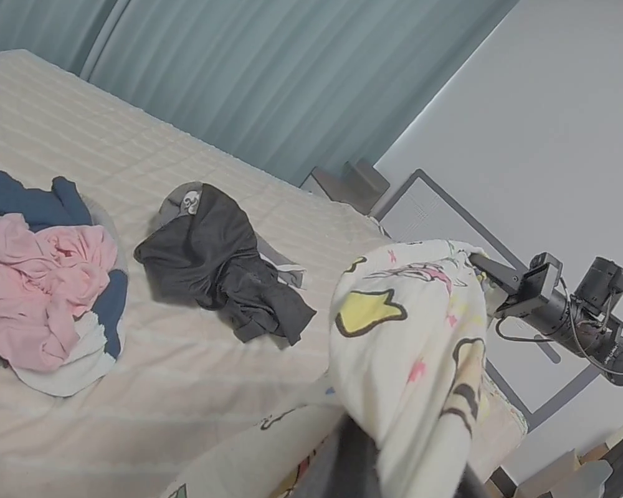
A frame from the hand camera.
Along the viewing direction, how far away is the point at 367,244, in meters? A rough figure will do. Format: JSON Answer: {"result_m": 1.44}
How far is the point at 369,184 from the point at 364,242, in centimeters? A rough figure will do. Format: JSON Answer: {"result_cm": 68}
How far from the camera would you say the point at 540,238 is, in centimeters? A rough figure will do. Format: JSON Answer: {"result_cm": 126}
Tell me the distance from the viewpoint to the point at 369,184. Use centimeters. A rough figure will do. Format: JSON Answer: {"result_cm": 201}
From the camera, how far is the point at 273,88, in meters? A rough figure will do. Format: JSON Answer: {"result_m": 1.50}
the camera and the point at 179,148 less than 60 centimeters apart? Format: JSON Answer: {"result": false}
